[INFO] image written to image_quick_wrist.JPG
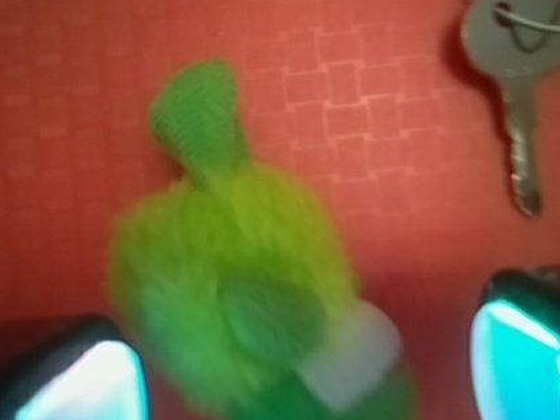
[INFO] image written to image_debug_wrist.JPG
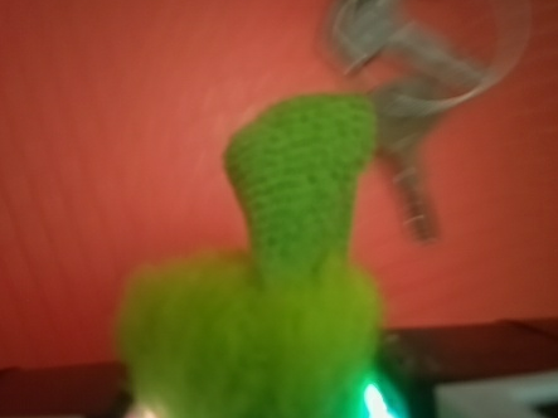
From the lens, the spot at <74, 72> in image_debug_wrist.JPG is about 12.7 cm away.
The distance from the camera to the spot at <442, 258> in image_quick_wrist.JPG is 10.1 cm.
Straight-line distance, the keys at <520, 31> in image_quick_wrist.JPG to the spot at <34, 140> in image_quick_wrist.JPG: 11.4 cm.
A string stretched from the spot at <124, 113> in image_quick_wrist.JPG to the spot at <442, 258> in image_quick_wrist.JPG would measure 8.0 cm.
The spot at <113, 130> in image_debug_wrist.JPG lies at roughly 12.7 cm from the camera.
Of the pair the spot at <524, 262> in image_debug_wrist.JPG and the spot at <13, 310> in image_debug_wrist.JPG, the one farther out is the spot at <524, 262> in image_debug_wrist.JPG.
